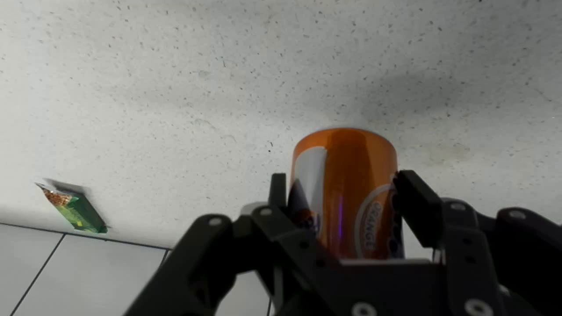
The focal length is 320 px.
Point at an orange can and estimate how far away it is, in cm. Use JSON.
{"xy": [351, 189], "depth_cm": 14.0}
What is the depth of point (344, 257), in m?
0.13
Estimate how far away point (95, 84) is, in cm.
30.2
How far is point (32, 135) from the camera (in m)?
0.39
